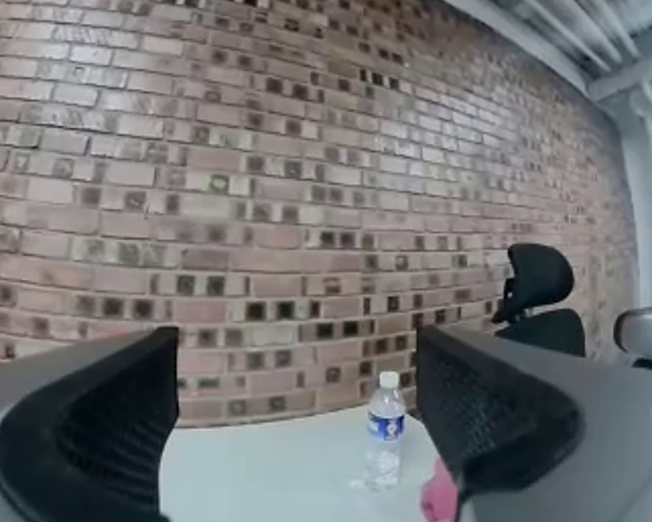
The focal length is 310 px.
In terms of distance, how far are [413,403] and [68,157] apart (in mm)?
1133

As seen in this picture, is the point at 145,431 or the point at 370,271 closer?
the point at 145,431

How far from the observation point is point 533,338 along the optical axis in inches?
25.55

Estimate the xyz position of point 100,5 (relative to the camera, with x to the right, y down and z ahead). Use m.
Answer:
(-0.586, -0.633, 0.482)

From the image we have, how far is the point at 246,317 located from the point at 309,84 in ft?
2.120

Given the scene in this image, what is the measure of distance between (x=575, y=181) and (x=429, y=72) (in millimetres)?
1229

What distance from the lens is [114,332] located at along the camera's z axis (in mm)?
577

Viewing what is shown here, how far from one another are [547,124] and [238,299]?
5.768 feet

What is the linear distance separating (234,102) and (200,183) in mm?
231

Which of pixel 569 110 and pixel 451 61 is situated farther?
pixel 569 110

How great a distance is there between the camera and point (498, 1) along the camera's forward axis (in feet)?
4.257

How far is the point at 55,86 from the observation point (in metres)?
0.469

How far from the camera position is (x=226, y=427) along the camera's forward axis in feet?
2.244

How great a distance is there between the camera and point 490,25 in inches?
47.01

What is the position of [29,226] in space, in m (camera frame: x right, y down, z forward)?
(-0.622, -0.037, 0.480)

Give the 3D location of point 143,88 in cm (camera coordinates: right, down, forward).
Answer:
(-43.4, -39.2, 56.6)

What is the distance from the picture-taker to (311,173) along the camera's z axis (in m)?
0.769

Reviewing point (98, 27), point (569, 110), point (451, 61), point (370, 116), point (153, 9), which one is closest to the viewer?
point (98, 27)

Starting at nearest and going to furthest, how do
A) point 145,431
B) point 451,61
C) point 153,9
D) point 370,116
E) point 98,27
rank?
point 145,431 < point 98,27 < point 153,9 < point 370,116 < point 451,61

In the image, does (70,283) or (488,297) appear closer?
(70,283)

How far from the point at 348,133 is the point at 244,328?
1.933ft

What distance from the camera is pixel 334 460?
60.1 cm

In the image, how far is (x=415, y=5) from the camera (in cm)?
96.0
